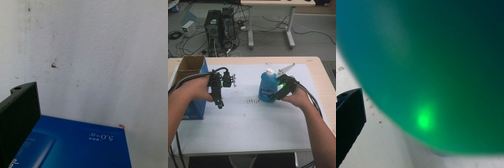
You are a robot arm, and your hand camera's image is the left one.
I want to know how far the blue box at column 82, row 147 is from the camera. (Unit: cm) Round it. Roughly 18 centimetres
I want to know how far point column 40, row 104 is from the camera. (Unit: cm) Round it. Roughly 23 centimetres
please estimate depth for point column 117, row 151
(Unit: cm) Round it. Roughly 18 centimetres
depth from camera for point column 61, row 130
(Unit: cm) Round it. Roughly 21 centimetres
